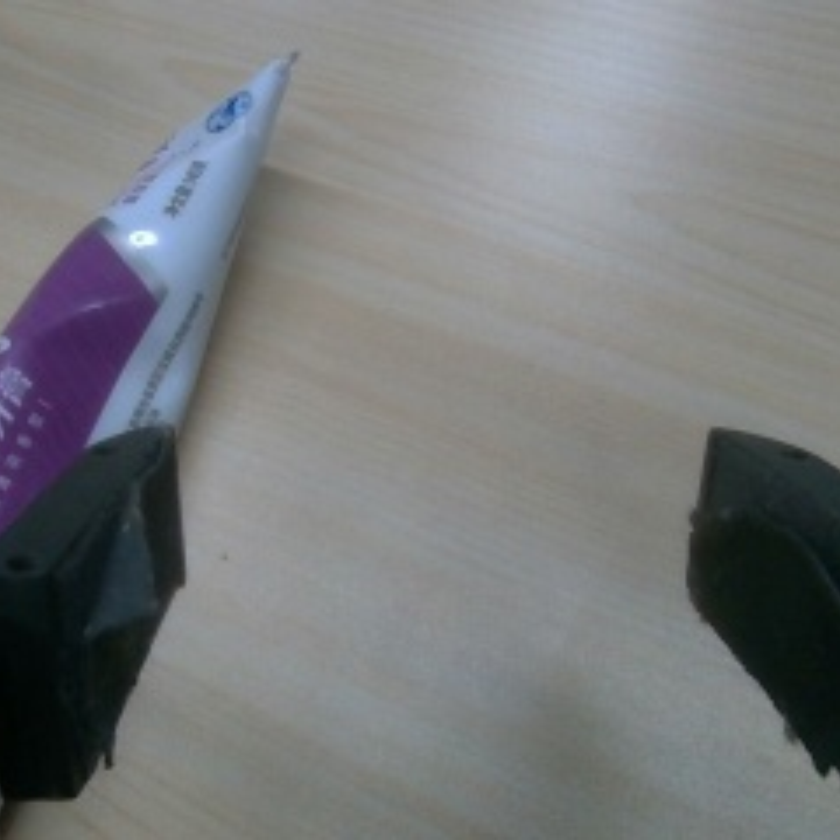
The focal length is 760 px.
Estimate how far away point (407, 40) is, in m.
0.241
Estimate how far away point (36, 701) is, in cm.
6.8
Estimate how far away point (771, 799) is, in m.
0.123
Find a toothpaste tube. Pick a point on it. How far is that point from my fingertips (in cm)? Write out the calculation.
Where the fingertips would meet: pixel (426, 464), depth ≈ 11.2 cm
Toothpaste tube: pixel (85, 376), depth ≈ 14.0 cm
Ahead = object depth - fingertip depth = 14.0 - 11.2 = 2.8 cm
Right of the fingertips ≈ -6.0 cm
Down from the fingertips ≈ -1.4 cm
Straight-line distance = sqrt(ahead^2 + right^2 + down^2) = sqrt(2.8^2 + (-6.0)^2 + (-1.4)^2) = 6.8 cm
